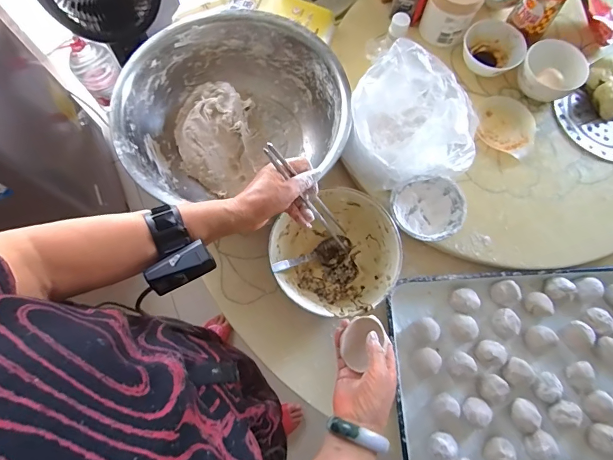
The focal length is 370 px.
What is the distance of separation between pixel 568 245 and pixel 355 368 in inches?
17.40

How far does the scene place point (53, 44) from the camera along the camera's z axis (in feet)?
5.136

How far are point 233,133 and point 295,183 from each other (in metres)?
0.275

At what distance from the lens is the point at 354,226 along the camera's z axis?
658mm

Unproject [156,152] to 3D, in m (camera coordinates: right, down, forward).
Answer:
(-0.269, -0.140, 0.667)

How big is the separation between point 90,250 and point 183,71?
1.482 ft

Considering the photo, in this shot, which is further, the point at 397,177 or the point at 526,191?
the point at 526,191

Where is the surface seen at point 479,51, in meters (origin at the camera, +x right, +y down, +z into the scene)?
(0.342, -0.354, 0.738)

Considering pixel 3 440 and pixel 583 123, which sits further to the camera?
pixel 583 123

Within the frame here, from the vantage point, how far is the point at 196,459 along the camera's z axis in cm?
26.8

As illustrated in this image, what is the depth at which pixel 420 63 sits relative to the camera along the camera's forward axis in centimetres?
58.5

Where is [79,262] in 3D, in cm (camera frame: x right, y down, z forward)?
(-22.9, 3.3, 37.5)

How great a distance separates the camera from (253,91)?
746 mm

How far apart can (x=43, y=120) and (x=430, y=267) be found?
60.81 inches

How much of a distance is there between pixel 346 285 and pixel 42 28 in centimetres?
166.3

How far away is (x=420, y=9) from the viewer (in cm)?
73.0

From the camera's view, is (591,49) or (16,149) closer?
(591,49)

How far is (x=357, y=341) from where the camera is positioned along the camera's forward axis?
1.583ft

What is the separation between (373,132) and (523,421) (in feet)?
1.685

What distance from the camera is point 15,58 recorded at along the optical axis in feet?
4.128

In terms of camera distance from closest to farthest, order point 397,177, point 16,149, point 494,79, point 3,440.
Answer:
point 3,440
point 397,177
point 494,79
point 16,149

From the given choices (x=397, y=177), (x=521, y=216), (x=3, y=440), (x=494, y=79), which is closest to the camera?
(x=3, y=440)

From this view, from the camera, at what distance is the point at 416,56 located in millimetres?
564
